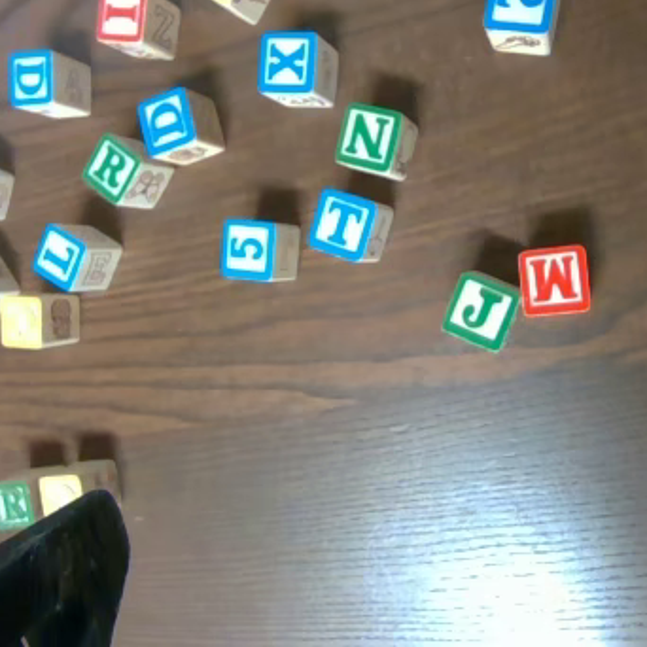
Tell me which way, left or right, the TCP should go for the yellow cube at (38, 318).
left
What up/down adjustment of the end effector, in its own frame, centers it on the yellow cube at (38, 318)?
down by 85 millimeters
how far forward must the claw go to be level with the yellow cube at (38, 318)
~247 millimeters
